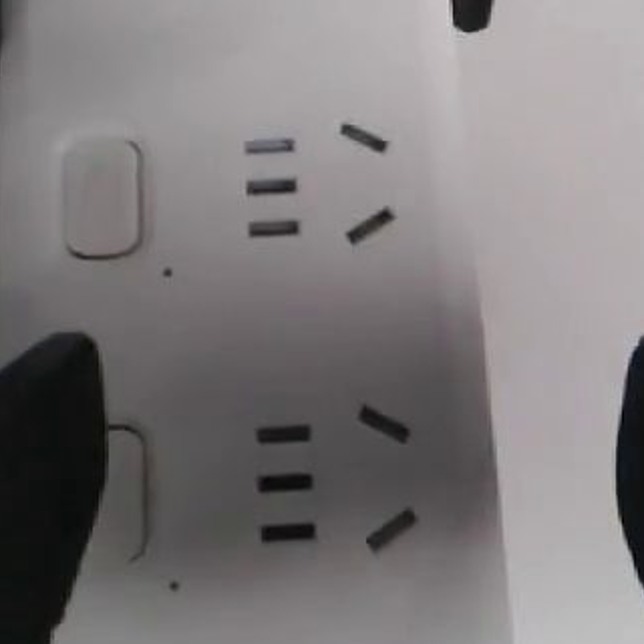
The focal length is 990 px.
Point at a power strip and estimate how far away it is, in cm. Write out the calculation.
Position in the image: (232, 145)
Edges: (5, 329), (476, 283)
Span in the image = √((476 - 5)² + (329 - 283)²) = 473 px
True span ≈ 6.9 cm
Depth = focal length × true span / span in the image = 990 × 6.9 / 473 = 14.4 cm
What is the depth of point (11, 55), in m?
0.153
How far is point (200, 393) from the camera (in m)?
0.142
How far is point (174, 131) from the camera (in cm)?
15.0
